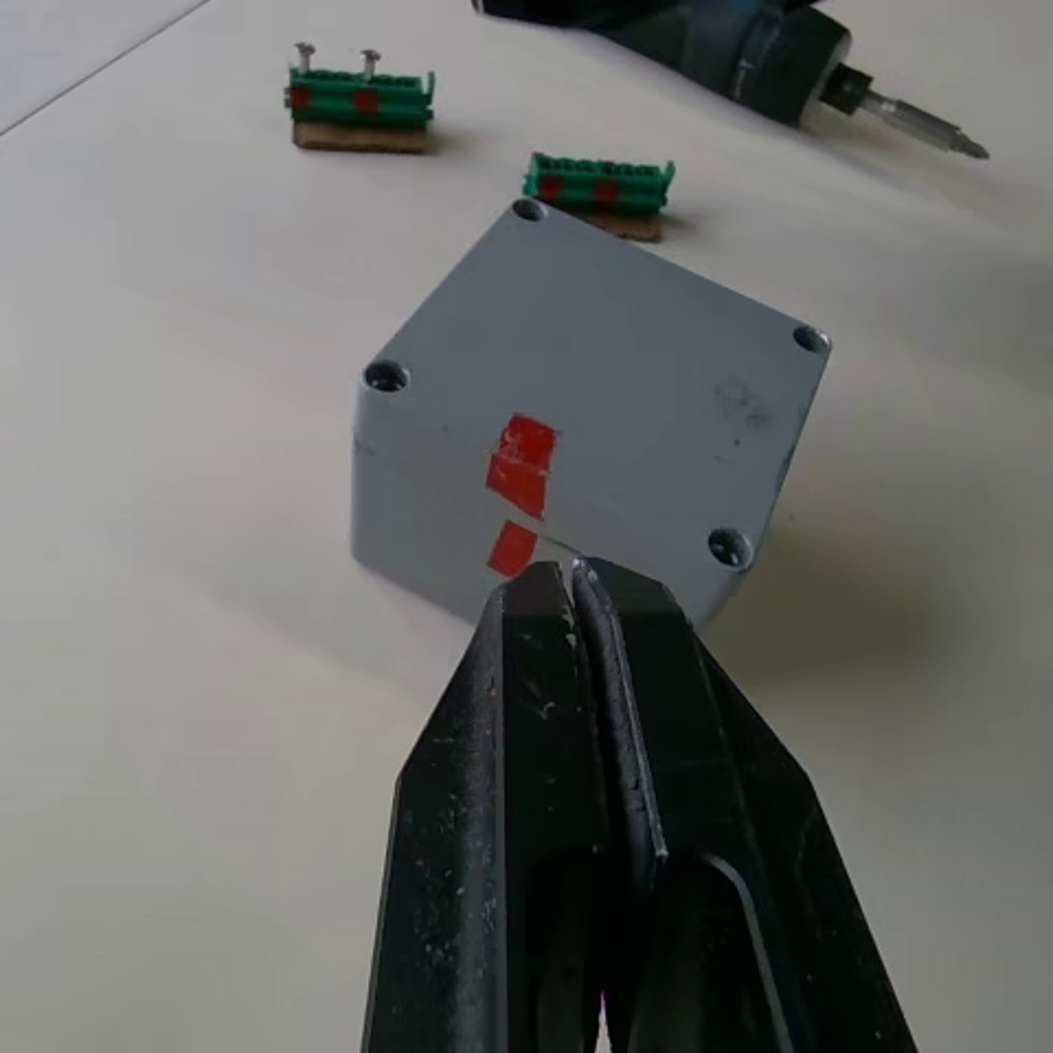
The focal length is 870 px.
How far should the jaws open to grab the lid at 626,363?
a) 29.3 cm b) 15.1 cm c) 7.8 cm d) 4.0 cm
c

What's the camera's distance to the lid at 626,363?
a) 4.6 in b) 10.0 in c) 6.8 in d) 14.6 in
c

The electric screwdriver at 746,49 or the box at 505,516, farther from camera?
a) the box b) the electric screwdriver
b

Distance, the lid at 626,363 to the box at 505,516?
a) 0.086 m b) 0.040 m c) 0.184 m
b

